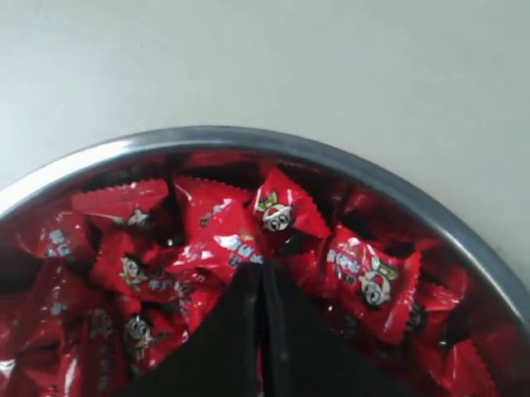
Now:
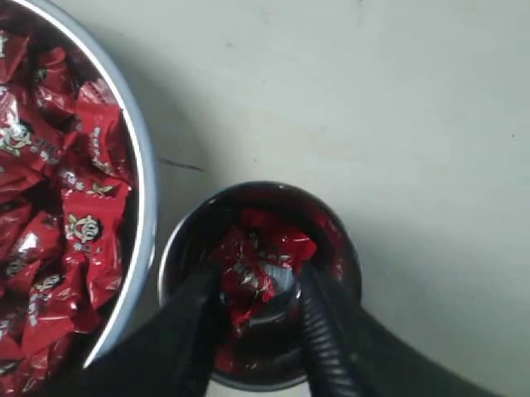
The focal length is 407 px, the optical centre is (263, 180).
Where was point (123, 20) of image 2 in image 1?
[505, 224]
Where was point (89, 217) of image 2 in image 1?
out of view
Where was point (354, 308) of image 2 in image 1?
on the gripper
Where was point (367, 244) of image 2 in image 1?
out of view
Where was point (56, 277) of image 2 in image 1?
out of view
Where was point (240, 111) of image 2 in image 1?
out of view
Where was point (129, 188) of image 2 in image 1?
out of view
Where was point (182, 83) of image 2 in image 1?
out of view
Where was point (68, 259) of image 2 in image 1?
out of view
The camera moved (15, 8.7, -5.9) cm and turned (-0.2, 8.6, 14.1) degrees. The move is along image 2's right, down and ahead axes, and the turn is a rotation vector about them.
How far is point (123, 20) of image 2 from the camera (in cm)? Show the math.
Same point in image 1: (505, 224)
Lens distortion: small
Without the rotation = (505, 224) rotated by (0.2, -8.6, -14.1) degrees = (432, 171)
Shift in x = 432 - 123 = 309 px
Pixels from centre = 432 - 263 = 169 px
Depth = (focal length * move right - pixels from centre * move ahead) / shift = (407 * 15 - 169 * (-5.9)) / 309 = (6105 - (-997.1)) / 309 = 7102.1 / 309 = 23.0 cm
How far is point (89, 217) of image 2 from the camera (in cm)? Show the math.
Same point in image 1: out of view, so can't triangulate
Depth by eye ≈ 19.2 cm
